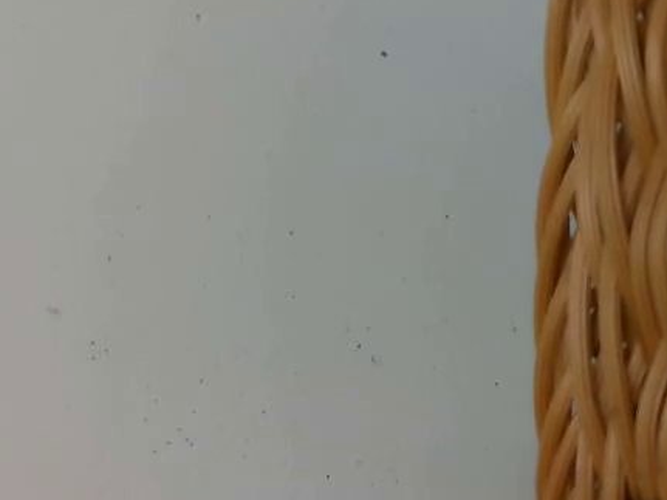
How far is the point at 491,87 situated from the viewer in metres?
0.270

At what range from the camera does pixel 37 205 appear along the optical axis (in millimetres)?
219

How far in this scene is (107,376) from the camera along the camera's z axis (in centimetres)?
22.6

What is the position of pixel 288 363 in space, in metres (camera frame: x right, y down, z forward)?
(-0.012, 0.029, 0.246)

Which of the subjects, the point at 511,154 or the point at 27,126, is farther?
the point at 511,154

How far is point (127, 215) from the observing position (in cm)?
22.8

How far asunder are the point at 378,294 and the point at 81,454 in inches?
3.41

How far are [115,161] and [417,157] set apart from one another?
8.2cm

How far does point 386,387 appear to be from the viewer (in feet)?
0.847

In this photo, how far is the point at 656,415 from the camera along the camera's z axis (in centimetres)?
10.8

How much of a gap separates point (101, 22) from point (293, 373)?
0.318 ft

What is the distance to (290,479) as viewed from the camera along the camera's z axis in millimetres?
246

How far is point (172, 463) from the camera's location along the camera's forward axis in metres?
0.233

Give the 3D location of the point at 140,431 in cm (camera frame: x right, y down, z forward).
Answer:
(-4.7, 4.4, 23.0)

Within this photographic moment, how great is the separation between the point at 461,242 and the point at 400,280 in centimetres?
2.2

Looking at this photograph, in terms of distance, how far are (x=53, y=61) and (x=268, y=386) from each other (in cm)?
9.3

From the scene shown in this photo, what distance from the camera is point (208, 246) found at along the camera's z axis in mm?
237

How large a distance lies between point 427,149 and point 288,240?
0.159 feet

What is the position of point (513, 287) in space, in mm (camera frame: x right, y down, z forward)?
(52, 11, 274)
